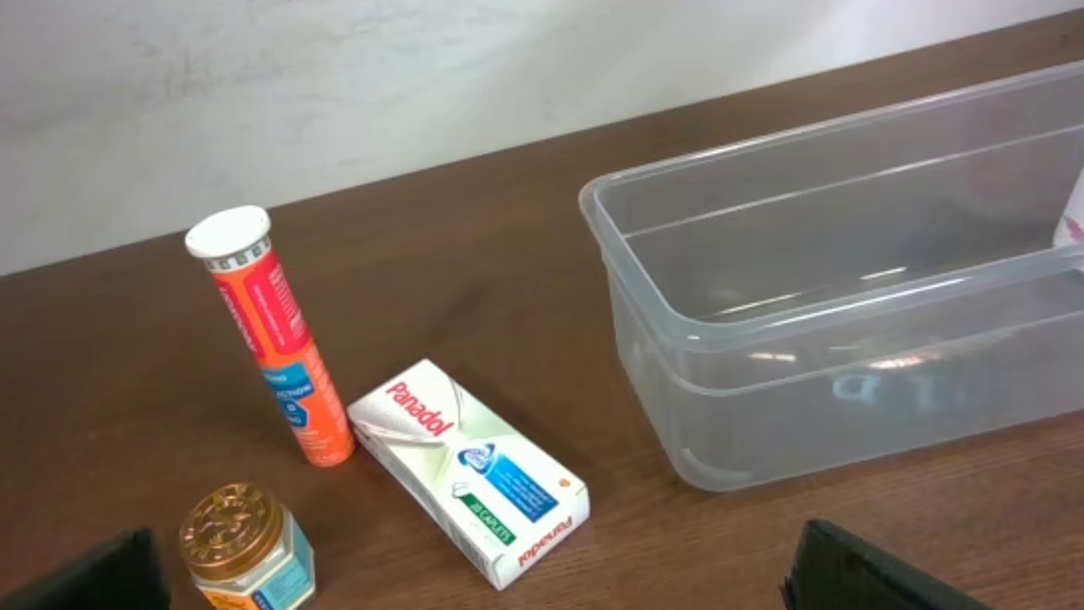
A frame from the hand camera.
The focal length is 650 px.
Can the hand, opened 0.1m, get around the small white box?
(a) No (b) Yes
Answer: b
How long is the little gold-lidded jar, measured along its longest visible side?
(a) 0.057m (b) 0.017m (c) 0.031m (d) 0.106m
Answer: a
